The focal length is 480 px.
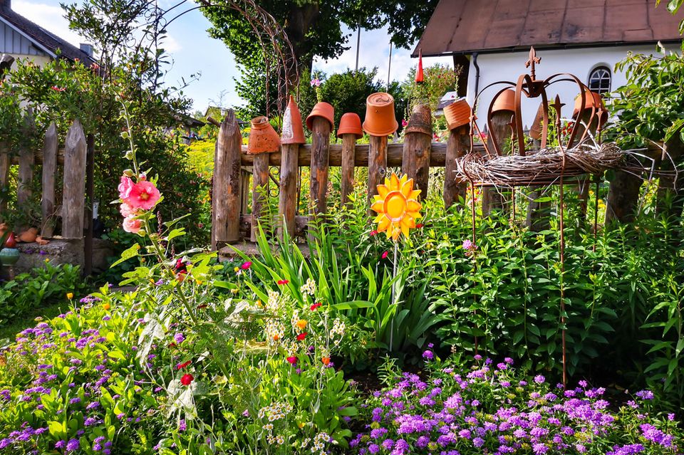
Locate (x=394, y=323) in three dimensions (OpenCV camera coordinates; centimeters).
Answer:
(28, 51, 258)

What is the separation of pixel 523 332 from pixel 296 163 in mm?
2255

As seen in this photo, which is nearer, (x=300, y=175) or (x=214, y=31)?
(x=300, y=175)

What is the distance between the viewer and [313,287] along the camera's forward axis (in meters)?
1.93

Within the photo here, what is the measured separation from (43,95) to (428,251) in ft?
14.8

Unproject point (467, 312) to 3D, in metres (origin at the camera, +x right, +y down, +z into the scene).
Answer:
(0.66, 0.45, 2.54)

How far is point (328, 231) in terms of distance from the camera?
3.71 metres

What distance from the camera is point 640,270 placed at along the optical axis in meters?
2.28

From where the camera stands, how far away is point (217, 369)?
227cm

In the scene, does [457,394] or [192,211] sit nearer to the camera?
[457,394]

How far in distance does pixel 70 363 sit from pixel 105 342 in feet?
0.59

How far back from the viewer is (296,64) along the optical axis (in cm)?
501

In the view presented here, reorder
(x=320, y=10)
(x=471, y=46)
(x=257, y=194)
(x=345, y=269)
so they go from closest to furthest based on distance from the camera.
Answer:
(x=345, y=269)
(x=257, y=194)
(x=471, y=46)
(x=320, y=10)

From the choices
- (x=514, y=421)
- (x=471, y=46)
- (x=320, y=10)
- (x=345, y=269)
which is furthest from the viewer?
(x=320, y=10)

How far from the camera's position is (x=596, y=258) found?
7.86 feet

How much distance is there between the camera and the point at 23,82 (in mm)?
4984

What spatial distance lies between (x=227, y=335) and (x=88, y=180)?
3738 millimetres

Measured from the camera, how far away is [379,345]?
2.52 m

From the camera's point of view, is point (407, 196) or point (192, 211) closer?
point (407, 196)

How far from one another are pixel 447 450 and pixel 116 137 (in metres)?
4.38

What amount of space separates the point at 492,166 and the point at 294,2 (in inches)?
560

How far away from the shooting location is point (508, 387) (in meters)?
2.21

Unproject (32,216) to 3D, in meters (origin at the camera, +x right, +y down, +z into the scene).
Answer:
(-2.99, -0.10, 4.68)
